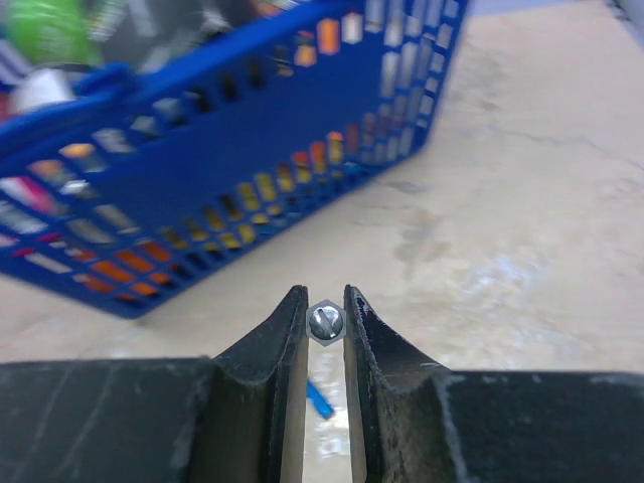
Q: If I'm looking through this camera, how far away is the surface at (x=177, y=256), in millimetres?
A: It's 299 mm away.
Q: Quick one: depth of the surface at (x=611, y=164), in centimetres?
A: 36.3 cm.
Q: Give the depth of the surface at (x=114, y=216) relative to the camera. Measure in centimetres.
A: Looks like 23.8 cm.
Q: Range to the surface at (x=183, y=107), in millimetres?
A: Roughly 203 mm.
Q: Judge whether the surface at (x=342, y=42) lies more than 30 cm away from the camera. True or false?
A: false
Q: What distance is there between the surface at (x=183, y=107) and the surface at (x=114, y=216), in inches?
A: roughly 3.3 in
